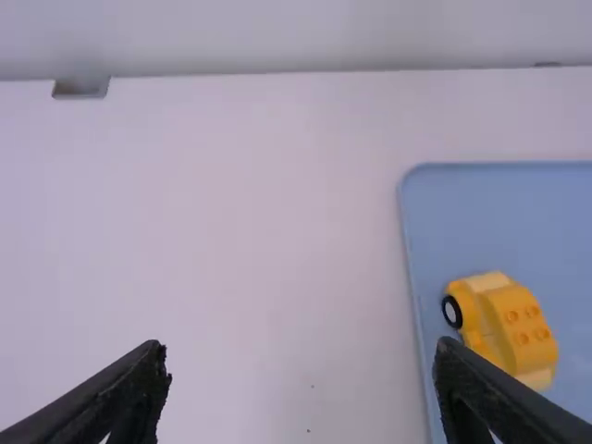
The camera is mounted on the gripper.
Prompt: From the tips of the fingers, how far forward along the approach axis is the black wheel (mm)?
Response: 174 mm from the fingertips.

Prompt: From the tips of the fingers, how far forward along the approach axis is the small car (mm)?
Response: 147 mm from the fingertips.

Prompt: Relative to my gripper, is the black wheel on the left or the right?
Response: I'd say right.

